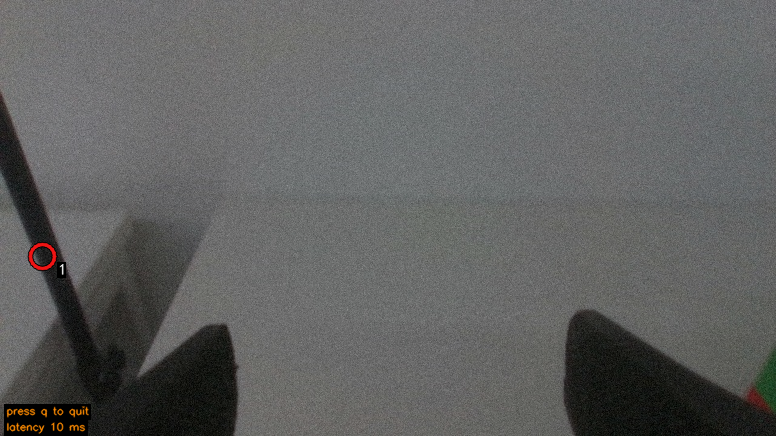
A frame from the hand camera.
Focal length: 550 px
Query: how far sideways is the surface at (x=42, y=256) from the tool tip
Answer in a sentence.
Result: Compared with the fingertips, the surface at (x=42, y=256) sits off to the side by 10.7 inches to the left.
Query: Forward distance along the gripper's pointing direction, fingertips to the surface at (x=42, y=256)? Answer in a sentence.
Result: The surface at (x=42, y=256) lies ahead of the gripper tips, along the gripper axis, by 11.5 inches.
